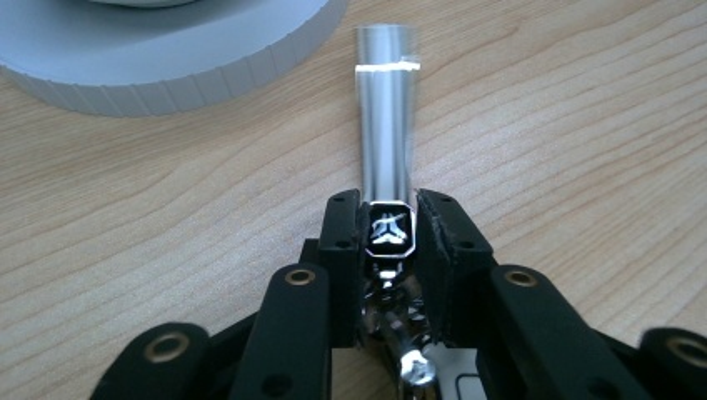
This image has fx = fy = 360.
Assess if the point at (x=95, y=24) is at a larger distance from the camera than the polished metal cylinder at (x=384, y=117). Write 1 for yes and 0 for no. 1
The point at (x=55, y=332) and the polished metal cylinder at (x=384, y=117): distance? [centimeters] 11.2 cm
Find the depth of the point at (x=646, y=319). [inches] 4.0 in
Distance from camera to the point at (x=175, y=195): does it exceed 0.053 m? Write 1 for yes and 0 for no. 1
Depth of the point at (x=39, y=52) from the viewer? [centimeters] 13.5 cm
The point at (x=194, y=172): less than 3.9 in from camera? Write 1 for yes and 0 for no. 0
